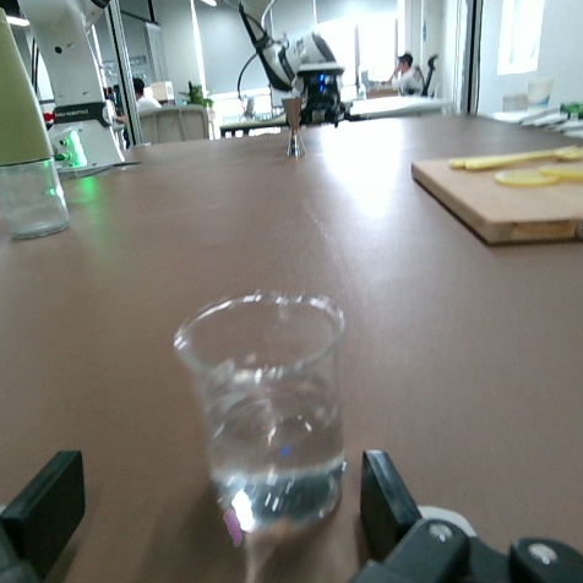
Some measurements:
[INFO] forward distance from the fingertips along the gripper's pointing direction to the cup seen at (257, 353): 4 cm
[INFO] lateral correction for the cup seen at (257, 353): right
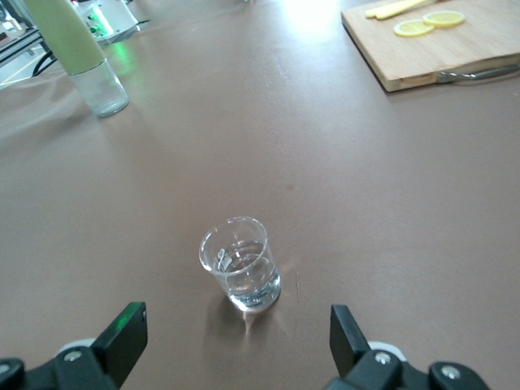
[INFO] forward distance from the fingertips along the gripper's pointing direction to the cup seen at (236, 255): 8 cm
